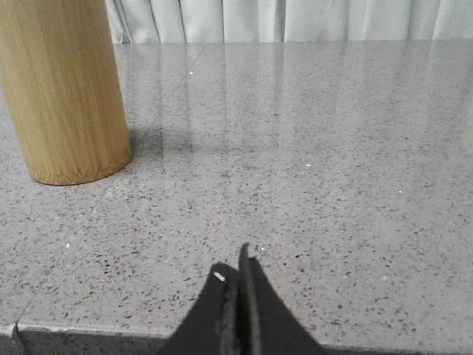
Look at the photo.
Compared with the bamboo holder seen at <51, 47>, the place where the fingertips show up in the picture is lower.
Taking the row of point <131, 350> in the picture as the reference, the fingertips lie above it.
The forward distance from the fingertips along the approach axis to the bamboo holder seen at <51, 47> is 16.3 cm.
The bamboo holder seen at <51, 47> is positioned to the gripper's left.
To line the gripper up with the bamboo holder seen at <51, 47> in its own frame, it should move 11.4 cm to the left and 6.3 cm up.
